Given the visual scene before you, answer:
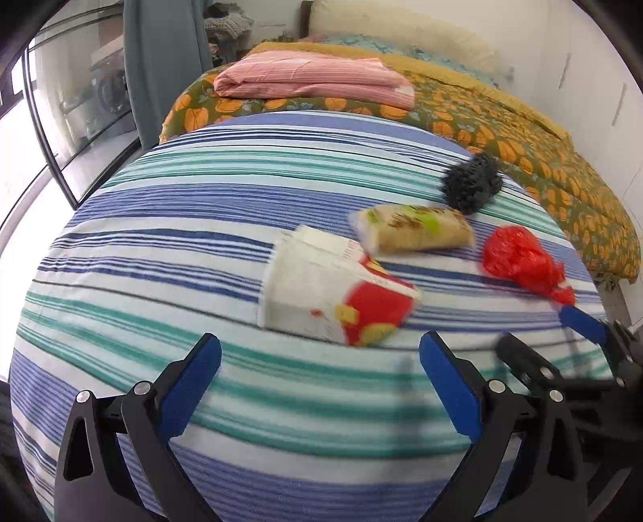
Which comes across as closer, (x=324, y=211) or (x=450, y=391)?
(x=450, y=391)

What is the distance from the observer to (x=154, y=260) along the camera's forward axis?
14.7 centimetres

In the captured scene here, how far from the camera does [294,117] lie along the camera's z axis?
0.987 ft

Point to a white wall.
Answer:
[594, 80]

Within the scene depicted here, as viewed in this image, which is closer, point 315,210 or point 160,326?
point 160,326

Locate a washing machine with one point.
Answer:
[110,86]

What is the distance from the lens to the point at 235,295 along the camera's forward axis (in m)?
0.137

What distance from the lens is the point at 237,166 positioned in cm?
21.7

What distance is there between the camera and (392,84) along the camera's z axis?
0.314m

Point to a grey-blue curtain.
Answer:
(164, 60)

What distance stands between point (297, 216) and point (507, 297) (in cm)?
17.5

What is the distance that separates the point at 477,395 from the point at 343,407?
0.066m

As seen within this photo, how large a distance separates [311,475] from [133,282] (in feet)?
0.528

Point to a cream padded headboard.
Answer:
(402, 28)

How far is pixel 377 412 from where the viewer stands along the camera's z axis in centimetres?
10.5

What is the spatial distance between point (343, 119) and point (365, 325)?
307mm

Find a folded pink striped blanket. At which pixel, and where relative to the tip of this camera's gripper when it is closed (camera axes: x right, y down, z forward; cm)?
[314, 80], offset (-1.1, -34.2, 18.6)

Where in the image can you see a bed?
(120, 257)

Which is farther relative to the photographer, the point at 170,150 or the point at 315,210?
the point at 170,150

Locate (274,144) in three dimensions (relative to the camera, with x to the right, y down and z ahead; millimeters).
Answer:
(-51, -137, 244)

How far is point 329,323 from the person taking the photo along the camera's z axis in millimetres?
119

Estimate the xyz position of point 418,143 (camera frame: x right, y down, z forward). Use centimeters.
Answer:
(13.1, -17.0, 28.3)

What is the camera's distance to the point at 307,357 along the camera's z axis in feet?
0.393
